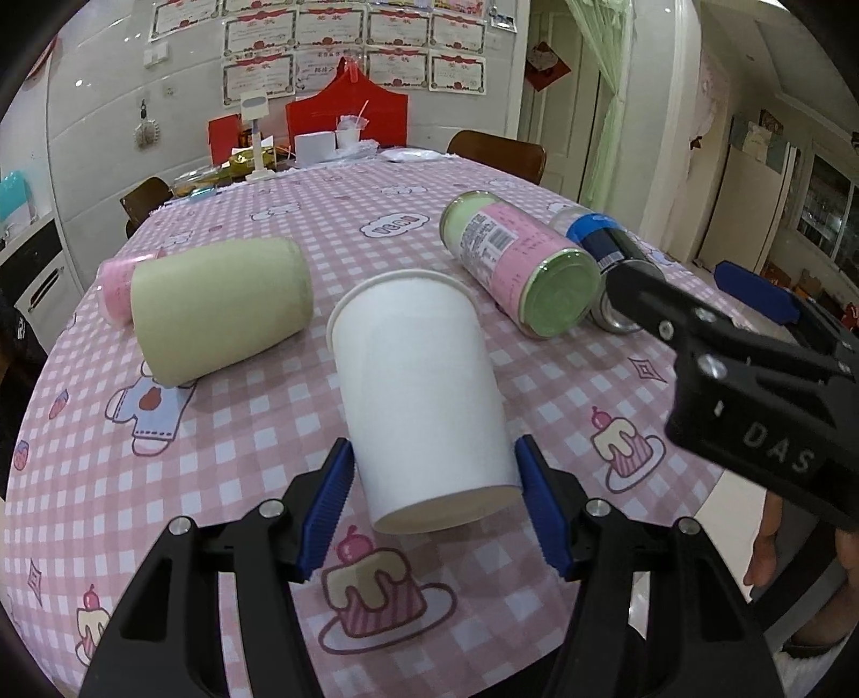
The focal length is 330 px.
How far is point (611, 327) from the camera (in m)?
0.22
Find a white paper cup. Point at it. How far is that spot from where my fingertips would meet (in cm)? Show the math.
Where the fingertips would meet: at (431, 445), depth ≈ 13.1 cm
White paper cup: at (419, 389), depth ≈ 10.3 cm
Ahead = object depth - fingertip depth = 10.3 - 13.1 = -2.8 cm
Right of the fingertips ≈ -0.4 cm
Down from the fingertips ≈ -2.6 cm
Distance = sqrt(ahead^2 + right^2 + down^2) = sqrt((-2.8)^2 + (-0.4)^2 + (-2.6)^2) = 3.8 cm
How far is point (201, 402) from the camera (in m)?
0.16
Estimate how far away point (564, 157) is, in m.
1.85
